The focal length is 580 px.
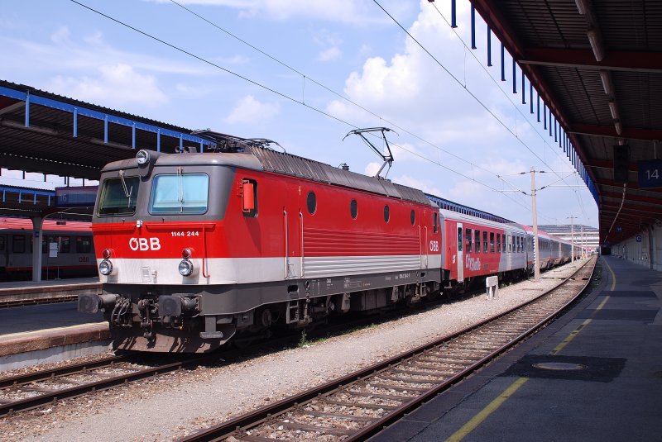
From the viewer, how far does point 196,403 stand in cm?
766

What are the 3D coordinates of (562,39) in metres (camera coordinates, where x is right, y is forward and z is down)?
(4.02, 10.04, -3.16)

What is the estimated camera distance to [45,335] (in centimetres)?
1023

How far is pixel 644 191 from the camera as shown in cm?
2653

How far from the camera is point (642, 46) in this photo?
9.86m

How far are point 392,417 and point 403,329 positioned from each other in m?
7.91

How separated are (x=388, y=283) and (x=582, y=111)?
6.67 metres

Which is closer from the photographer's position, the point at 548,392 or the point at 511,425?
the point at 511,425

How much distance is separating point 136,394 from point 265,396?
186 cm

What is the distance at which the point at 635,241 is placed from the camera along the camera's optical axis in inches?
2763

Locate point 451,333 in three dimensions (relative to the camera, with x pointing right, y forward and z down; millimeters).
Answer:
(2804, 13453, 2621)

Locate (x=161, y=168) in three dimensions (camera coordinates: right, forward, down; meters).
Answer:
(-2.92, 9.95, -0.90)

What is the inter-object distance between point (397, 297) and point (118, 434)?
10.6 m

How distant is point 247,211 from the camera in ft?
32.3

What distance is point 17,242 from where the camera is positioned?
1233 inches

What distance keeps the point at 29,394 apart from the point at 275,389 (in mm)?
3493

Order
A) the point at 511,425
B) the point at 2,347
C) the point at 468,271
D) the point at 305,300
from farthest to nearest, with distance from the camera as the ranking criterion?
1. the point at 468,271
2. the point at 305,300
3. the point at 2,347
4. the point at 511,425

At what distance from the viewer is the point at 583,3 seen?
26.5 ft

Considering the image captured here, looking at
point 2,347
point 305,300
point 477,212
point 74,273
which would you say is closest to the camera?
point 2,347

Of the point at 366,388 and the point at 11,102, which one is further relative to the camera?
the point at 11,102

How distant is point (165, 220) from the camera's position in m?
9.64

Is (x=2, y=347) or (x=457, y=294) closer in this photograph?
(x=2, y=347)

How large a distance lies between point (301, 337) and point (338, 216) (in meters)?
2.77
